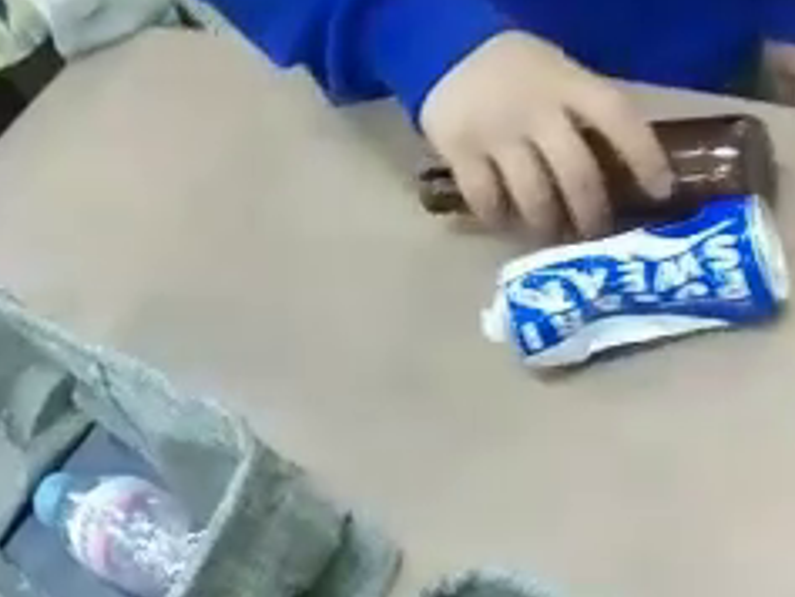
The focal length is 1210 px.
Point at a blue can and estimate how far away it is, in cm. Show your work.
Pixel: (692, 276)
Endpoints: (483, 324), (782, 250)
Apparent size = sqrt((782 - 483)^2 + (324 - 250)^2) = 308 px
Physical size ≈ 14.3 cm
Depth = focal length * physical size / apparent size = 1210 * 14.3 / 308 = 56.2 cm
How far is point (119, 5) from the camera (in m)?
1.08
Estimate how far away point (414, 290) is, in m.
0.67
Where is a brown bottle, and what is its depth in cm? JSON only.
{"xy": [716, 152], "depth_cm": 53.3}
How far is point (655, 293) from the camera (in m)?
0.52
